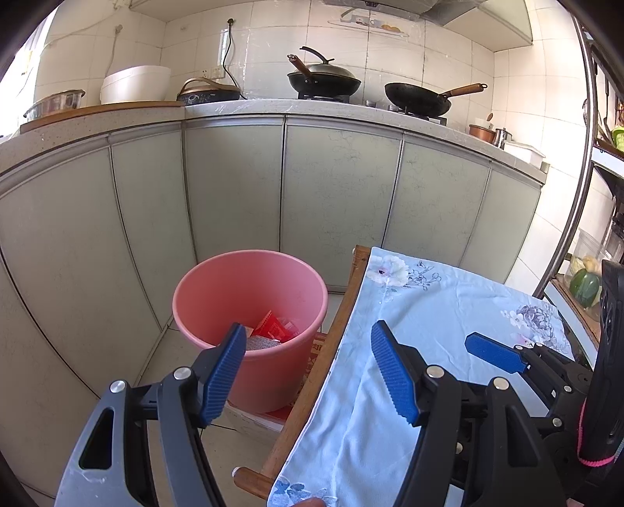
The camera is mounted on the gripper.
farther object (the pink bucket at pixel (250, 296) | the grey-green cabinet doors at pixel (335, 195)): The grey-green cabinet doors
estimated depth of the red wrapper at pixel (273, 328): 44.3 cm
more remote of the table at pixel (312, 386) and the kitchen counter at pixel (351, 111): The kitchen counter
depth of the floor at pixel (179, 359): 69.1 cm
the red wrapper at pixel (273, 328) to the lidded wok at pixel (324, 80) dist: 90.5 cm
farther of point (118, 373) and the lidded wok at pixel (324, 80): The lidded wok at pixel (324, 80)
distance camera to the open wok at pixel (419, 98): 73.2 cm
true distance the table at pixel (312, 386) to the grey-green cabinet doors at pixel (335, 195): 69.9 cm
